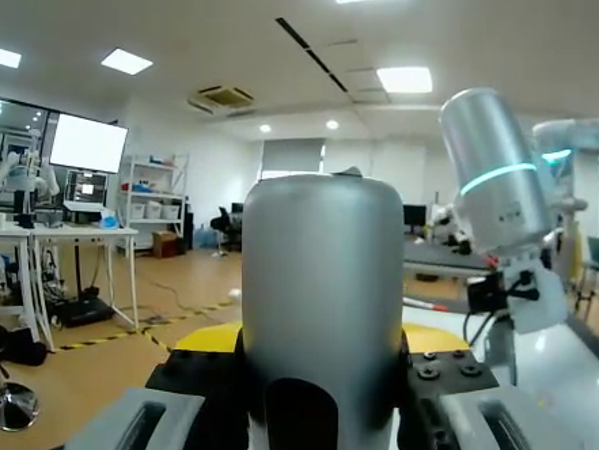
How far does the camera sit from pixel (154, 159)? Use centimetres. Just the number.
425.7
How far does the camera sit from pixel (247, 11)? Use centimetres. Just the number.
197.1
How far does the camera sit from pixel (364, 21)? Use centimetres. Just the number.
197.7
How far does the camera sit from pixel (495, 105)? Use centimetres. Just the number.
25.0
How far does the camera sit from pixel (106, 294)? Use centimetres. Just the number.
231.4
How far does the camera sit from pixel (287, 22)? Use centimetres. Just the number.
212.2
